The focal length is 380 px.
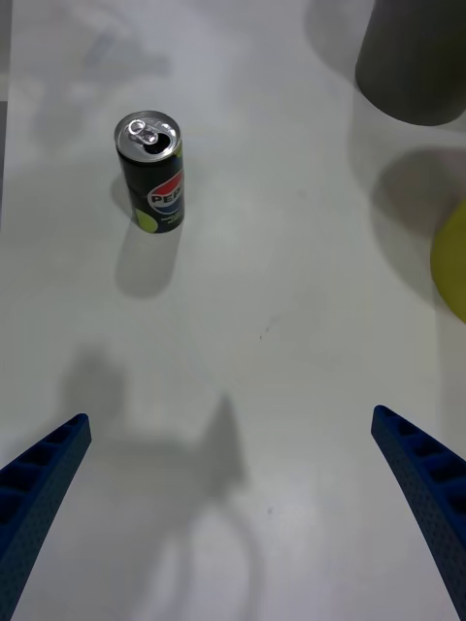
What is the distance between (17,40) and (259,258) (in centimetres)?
40.5

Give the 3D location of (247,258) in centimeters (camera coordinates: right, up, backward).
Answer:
(1.8, 5.4, -37.5)

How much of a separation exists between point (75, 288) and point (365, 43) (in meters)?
0.44

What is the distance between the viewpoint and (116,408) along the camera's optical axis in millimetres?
312

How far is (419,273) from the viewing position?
39.2 centimetres

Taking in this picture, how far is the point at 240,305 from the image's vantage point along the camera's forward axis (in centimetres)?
35.7

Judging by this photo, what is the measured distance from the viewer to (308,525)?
0.29m

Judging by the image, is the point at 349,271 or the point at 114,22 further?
the point at 114,22

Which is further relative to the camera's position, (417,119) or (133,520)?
(417,119)

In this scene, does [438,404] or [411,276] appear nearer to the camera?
[438,404]

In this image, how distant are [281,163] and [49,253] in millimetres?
262

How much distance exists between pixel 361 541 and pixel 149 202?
32.6cm

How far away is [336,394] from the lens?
337mm

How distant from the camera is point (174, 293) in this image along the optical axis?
354 mm

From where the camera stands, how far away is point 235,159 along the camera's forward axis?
419 millimetres

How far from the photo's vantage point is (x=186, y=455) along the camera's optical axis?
0.30m

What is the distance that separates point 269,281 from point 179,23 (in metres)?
0.38

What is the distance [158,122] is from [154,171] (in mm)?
40

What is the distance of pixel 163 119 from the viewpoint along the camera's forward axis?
0.30 metres

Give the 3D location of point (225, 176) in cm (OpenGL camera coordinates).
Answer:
(-0.3, 14.7, -40.9)

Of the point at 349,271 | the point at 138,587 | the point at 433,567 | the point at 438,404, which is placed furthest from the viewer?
the point at 349,271

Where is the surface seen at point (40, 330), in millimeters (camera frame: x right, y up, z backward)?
(-164, -15, -330)

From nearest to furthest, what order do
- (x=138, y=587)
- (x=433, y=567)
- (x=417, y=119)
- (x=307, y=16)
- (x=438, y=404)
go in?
1. (x=138, y=587)
2. (x=433, y=567)
3. (x=438, y=404)
4. (x=417, y=119)
5. (x=307, y=16)
